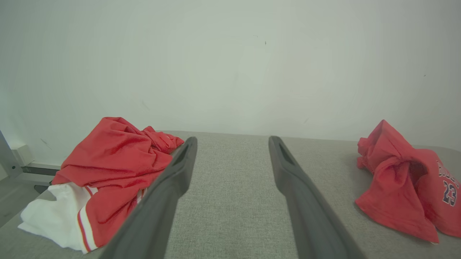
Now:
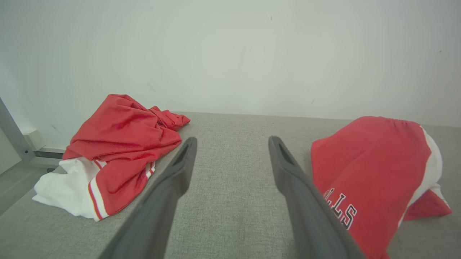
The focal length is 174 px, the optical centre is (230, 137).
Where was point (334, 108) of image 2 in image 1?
[326, 128]
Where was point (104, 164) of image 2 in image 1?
[95, 190]
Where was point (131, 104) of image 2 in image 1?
[126, 128]
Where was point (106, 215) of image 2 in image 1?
[94, 247]
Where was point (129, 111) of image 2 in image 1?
[123, 135]
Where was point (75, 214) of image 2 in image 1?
[62, 246]
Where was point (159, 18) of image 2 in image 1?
[157, 40]
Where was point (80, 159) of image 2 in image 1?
[70, 184]
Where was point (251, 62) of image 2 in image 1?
[245, 83]
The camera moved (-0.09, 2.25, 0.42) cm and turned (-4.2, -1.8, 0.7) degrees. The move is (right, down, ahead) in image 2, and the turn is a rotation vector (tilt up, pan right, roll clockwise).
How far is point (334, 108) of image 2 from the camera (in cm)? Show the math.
Same point in image 1: (326, 128)
Lens distortion: small
Corrected for the turn = (326, 128) rotated by (4.2, 1.8, -0.7) degrees = (334, 114)
Disparity in y = 114 − 108 = 6 px, too small to triangulate
Depth by eye ≈ 63.4 cm
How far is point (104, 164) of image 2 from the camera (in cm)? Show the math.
Same point in image 1: (95, 190)
Lens distortion: too large to triangulate
Depth by eye ≈ 25.5 cm
